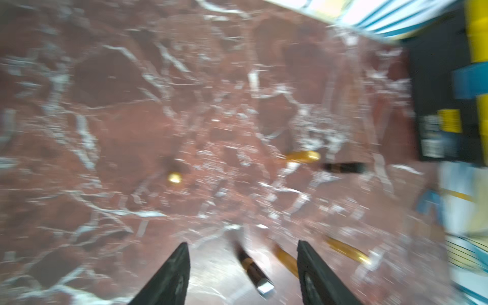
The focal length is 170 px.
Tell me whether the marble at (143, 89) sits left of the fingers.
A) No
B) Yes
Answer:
B
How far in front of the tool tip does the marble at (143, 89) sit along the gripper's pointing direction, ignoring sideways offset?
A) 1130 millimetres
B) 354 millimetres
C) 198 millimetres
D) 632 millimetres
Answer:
C
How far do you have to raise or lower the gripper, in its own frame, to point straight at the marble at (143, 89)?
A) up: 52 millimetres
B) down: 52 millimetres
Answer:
A
